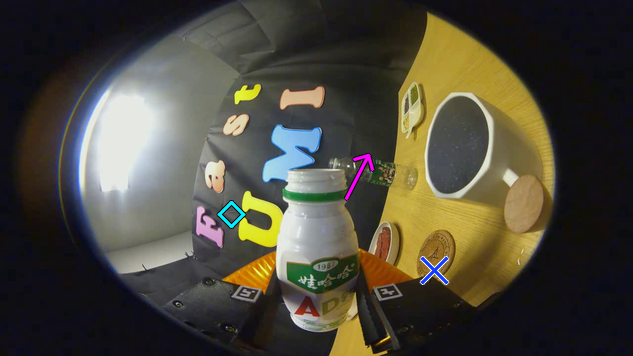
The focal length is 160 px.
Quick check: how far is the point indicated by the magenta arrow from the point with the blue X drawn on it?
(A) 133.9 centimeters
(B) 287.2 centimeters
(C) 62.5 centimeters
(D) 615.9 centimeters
C
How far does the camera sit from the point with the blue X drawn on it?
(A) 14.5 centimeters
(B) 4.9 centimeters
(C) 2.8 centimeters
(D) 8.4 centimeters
A
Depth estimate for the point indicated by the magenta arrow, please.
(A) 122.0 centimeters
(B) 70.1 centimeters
B
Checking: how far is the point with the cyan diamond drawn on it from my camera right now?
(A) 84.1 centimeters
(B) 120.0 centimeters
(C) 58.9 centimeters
A
